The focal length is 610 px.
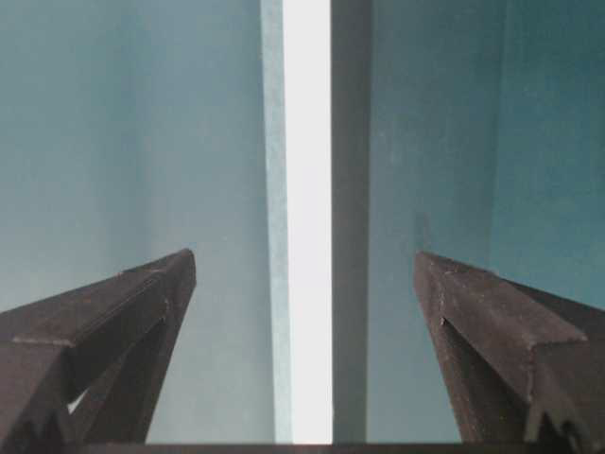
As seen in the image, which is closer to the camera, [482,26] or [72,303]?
[72,303]

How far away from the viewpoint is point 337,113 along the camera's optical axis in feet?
0.804

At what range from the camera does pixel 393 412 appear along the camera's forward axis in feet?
0.911

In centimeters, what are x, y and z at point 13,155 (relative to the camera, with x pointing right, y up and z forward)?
(-11.9, 3.4, 25.7)

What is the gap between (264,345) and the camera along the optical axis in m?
0.274

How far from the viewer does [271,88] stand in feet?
0.801

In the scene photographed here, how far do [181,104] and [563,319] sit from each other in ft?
0.614

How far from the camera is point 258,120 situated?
248 millimetres

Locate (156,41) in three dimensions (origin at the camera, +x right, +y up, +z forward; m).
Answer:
(-0.056, 0.077, 0.242)

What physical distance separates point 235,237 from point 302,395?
0.259ft

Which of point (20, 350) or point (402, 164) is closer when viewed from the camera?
point (20, 350)

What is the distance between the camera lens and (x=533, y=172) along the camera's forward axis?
9.70 inches

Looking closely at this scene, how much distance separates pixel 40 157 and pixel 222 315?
10.2cm

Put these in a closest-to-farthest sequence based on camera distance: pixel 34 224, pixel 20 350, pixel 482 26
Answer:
pixel 20 350
pixel 482 26
pixel 34 224

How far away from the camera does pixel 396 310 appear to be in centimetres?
26.5

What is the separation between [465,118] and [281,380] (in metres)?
0.138

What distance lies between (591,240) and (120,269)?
0.652 feet

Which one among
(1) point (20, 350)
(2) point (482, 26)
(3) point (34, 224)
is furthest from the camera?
(3) point (34, 224)

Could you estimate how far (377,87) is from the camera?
0.242 meters

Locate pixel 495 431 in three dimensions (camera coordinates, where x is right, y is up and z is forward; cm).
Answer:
(3.6, -3.6, 11.1)

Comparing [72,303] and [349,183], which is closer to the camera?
[72,303]

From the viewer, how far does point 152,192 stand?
258mm

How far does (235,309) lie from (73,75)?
118mm
